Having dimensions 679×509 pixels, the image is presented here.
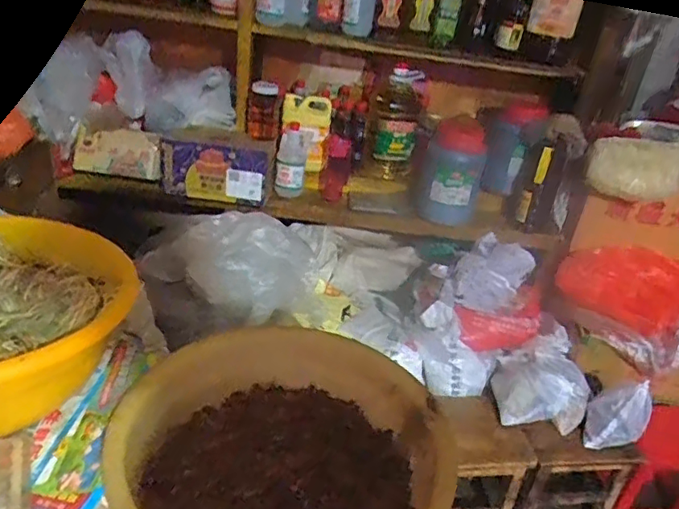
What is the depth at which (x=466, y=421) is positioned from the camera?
4.508 ft

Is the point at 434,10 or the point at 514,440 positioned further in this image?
the point at 434,10

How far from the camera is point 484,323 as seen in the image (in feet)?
5.09

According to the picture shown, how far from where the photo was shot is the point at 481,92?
156.1 centimetres

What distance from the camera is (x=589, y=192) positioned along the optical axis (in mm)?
1434

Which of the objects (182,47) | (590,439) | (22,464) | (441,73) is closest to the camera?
(22,464)

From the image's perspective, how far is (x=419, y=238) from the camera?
1737 millimetres

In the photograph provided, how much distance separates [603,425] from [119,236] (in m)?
1.57

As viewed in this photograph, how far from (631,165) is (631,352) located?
0.47 m

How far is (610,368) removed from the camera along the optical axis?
1.42 meters

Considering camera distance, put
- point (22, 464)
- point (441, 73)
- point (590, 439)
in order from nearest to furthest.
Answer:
1. point (22, 464)
2. point (590, 439)
3. point (441, 73)

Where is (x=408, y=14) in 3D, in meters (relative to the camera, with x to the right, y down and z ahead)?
(0.210, -0.730, 1.729)

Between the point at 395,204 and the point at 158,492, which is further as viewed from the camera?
the point at 395,204

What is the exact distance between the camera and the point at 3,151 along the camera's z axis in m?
1.48

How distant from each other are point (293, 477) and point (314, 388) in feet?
0.51

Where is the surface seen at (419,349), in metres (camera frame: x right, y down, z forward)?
(0.214, 0.255, 1.518)

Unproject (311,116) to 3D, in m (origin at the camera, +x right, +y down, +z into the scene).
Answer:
(-0.083, -0.411, 1.687)

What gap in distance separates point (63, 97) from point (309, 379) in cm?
109.4

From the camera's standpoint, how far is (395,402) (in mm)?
850

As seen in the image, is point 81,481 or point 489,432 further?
point 489,432

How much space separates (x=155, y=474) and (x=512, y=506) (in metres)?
0.96

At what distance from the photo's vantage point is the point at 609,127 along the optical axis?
1315 millimetres

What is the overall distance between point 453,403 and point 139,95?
1.23 m
